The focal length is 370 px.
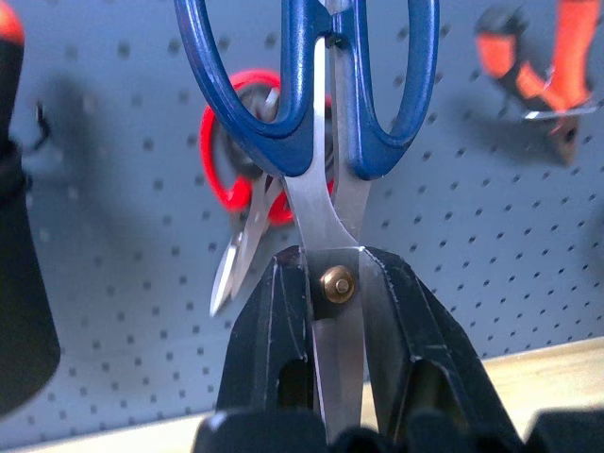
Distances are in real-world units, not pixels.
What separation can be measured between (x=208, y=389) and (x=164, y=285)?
114 millimetres

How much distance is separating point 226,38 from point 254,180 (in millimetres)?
73

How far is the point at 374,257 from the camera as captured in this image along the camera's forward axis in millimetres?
92

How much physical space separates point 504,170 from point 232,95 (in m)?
0.232

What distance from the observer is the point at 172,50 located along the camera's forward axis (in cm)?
18.5

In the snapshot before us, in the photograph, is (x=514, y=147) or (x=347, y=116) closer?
(x=347, y=116)

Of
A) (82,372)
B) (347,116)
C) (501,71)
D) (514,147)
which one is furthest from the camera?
(82,372)

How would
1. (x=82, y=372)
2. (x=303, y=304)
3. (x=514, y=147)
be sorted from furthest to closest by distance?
1. (x=82, y=372)
2. (x=514, y=147)
3. (x=303, y=304)

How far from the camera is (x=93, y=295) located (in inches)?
9.71

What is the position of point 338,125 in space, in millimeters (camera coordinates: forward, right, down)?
(98, 9, -27)

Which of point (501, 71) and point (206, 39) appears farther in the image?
point (501, 71)

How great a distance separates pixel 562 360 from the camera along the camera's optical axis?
0.359 metres

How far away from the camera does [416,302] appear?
75 millimetres

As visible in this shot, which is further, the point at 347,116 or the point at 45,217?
the point at 45,217

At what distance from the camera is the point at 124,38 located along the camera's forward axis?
0.179m

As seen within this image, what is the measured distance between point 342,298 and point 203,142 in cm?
13.2

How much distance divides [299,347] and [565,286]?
13.87 inches

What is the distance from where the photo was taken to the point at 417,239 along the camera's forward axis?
0.883 feet

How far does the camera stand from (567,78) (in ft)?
0.633

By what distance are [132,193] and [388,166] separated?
0.553 feet

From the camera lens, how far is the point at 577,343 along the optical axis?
14.54 inches

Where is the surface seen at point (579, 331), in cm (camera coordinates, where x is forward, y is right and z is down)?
(36.2, 27.2, 10.0)

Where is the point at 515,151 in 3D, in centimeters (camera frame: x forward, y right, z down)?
(24.8, 14.3, -5.3)
